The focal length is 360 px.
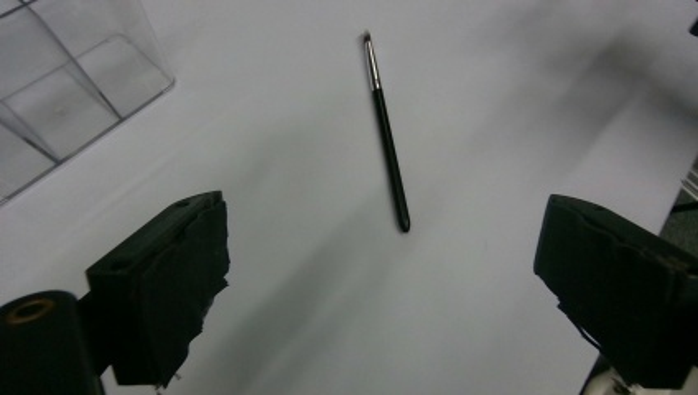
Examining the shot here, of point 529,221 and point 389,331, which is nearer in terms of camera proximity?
point 389,331

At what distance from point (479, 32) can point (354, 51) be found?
109mm

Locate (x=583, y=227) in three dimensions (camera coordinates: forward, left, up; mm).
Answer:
(76, -50, -6)

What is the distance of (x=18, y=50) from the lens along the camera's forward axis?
14.9 cm

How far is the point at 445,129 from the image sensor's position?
0.828 feet

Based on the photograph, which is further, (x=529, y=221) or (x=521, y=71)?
(x=521, y=71)

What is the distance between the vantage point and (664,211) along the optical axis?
25.7 centimetres

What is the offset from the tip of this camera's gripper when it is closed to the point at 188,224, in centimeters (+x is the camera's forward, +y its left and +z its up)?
(-3.7, 4.4, 0.2)

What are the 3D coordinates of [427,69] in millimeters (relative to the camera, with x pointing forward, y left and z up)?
(268, -59, 96)

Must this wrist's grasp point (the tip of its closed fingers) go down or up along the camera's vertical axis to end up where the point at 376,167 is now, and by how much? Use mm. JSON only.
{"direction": "up", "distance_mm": 28}

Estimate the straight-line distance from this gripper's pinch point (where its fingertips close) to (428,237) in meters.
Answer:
0.12

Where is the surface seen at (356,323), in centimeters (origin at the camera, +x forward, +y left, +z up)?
(20.0, -0.4, -7.0)

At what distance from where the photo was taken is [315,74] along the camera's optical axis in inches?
9.92

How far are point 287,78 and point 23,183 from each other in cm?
16.4

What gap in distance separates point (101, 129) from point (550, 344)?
297 mm

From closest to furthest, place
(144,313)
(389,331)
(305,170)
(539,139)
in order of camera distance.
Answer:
(144,313), (389,331), (305,170), (539,139)

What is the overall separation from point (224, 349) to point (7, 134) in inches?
5.83

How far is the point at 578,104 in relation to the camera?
0.28 metres

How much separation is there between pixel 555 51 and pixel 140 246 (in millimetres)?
336

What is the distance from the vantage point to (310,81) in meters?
0.25

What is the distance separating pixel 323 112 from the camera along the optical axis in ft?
0.80

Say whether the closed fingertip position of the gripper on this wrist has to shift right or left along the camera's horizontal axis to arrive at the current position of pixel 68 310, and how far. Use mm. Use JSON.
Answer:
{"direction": "left", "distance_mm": 55}

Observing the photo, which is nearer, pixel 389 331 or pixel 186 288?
pixel 186 288

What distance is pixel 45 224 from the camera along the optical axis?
194 millimetres

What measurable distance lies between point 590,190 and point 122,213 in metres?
0.30

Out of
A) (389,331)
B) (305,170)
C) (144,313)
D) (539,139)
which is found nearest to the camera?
(144,313)

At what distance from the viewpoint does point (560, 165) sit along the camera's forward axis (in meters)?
0.26
